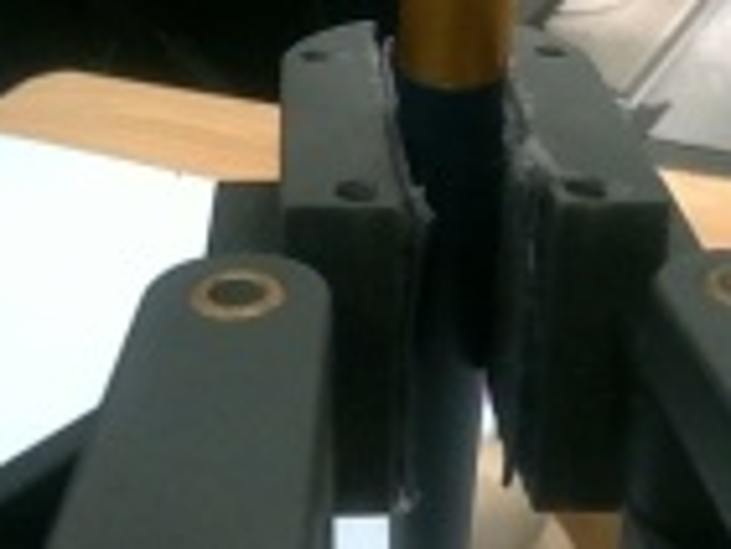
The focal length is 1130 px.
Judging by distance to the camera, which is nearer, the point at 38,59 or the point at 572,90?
the point at 572,90

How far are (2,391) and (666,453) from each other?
36.8 cm

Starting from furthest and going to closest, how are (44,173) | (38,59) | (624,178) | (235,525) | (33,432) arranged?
(38,59) > (44,173) > (33,432) > (624,178) > (235,525)

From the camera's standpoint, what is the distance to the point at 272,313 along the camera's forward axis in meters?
0.07

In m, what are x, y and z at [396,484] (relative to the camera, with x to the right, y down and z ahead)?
(0.002, 0.016, 0.090)

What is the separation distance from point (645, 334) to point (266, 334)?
2.7 cm

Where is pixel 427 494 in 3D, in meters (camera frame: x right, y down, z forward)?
(0.006, 0.021, 0.112)

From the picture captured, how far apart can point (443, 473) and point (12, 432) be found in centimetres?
31.7

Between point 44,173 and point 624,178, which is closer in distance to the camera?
point 624,178

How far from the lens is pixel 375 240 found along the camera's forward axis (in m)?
0.08

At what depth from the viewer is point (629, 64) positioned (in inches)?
78.21

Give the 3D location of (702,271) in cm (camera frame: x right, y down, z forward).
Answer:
(2.3, 0.0, 7.8)

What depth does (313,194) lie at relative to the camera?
82mm

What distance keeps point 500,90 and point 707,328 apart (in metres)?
0.03

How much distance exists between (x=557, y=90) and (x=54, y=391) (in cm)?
34.4

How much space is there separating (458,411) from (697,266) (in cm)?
3.3

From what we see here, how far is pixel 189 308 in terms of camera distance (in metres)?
0.07

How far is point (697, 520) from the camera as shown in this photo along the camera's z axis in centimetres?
7.8

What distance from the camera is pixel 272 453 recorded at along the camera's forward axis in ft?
0.20

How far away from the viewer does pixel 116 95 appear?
0.64 m

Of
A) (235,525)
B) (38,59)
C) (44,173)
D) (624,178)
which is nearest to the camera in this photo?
(235,525)

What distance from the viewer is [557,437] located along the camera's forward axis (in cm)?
8.7
